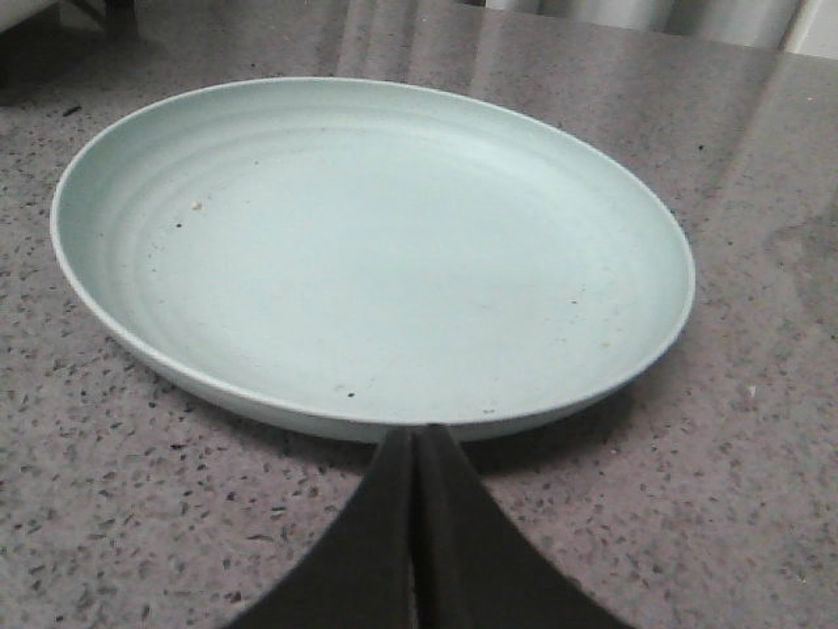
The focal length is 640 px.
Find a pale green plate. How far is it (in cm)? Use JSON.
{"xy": [368, 236], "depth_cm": 23.8}
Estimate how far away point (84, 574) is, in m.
0.131
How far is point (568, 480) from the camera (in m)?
0.165
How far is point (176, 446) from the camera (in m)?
0.158
